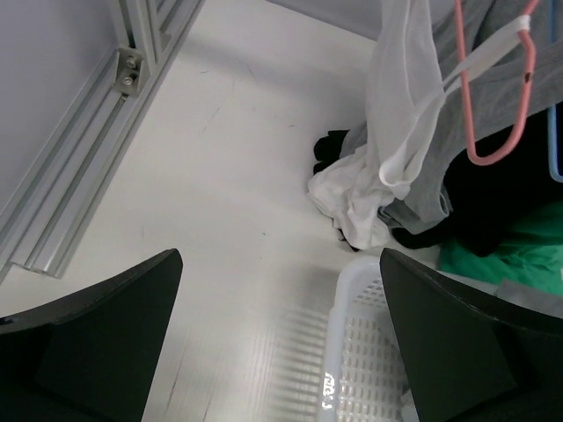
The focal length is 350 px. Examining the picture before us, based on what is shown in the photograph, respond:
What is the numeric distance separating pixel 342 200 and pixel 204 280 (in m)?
0.209

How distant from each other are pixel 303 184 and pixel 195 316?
23.0cm

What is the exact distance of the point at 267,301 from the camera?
1.388 ft

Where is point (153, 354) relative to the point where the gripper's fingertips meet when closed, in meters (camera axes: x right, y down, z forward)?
(-0.044, 0.031, -0.029)

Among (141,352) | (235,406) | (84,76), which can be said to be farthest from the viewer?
(84,76)

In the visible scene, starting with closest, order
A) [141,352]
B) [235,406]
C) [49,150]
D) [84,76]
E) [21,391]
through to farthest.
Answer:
[21,391] < [141,352] < [235,406] < [49,150] < [84,76]

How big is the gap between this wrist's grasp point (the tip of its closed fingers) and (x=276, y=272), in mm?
295

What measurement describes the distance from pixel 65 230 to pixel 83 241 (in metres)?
0.032

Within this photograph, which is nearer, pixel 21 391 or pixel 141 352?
pixel 21 391

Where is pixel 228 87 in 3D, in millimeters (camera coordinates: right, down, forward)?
(-86, -199, 532)

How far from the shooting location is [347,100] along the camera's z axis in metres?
0.576

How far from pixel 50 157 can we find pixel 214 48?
0.973 feet

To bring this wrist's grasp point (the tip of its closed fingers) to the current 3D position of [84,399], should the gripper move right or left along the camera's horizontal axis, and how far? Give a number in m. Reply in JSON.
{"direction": "left", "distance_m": 0.045}

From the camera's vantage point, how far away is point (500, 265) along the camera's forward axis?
17.19 inches

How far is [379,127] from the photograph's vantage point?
1.225ft

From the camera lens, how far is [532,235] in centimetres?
40.1

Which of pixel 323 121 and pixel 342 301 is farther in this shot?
pixel 323 121

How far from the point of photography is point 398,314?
128mm

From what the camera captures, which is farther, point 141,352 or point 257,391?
point 257,391

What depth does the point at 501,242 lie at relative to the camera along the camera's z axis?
42.8cm

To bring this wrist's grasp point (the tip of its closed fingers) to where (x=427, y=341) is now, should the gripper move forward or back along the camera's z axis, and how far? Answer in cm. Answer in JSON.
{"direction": "back", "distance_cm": 4.6}

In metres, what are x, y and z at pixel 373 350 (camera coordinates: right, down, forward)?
(0.112, 0.166, 0.427)

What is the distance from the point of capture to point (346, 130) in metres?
0.526

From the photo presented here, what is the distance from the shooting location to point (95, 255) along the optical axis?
0.400 meters

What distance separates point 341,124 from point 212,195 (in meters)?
0.242

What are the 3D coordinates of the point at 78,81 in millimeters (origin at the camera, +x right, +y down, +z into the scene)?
(-279, -184, 465)

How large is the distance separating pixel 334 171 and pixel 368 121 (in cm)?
8.3
